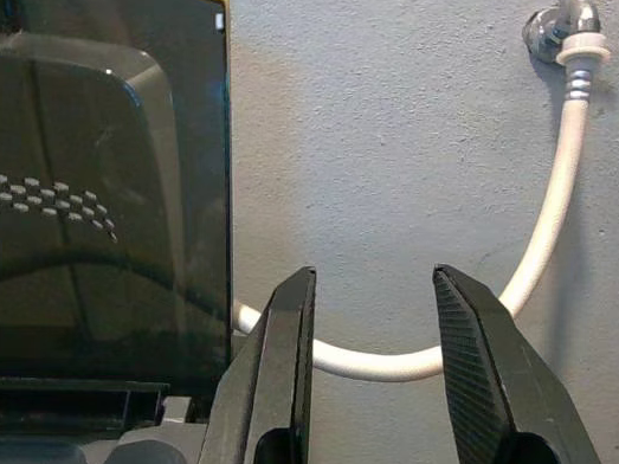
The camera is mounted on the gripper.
Input: Give me the range from the camera to the white hose near (545, 247). I need it in cm.
Output: The scene depth at the white hose near (545, 247) is 34.4 cm.
Input: Please report the distance between the lens and pixel (322, 172). I need it in cm.
Output: The range from the camera to pixel (322, 172) is 47.0 cm.
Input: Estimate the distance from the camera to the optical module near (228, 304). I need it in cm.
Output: This photo doesn't show any optical module.
